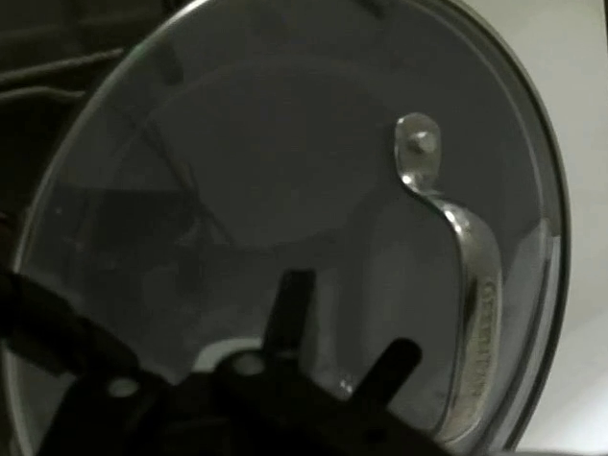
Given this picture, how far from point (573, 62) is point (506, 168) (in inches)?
6.68

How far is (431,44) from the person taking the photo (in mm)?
238

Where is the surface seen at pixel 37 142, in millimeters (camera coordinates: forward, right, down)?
(246, -88, -29)

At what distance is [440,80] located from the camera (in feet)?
0.802

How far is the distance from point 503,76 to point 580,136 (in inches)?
7.15

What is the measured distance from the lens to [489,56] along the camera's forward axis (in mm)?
246

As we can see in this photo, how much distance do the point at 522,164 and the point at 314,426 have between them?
0.195 metres

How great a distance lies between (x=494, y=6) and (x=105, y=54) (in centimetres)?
19.9

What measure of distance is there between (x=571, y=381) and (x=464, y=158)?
24.2 cm

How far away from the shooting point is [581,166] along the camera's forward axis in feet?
1.349

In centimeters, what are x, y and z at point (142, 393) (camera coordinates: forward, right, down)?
(10.9, -2.4, 2.5)

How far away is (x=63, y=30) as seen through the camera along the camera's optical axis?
246 millimetres

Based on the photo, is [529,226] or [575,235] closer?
[529,226]

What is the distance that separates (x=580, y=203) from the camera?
41.6 centimetres

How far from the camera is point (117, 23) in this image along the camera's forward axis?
255 mm

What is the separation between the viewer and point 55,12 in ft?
0.800

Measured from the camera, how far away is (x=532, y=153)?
0.861 ft

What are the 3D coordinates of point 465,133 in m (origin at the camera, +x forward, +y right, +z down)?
(0.254, 0.059, -0.035)

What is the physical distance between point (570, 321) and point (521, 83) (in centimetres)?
22.3
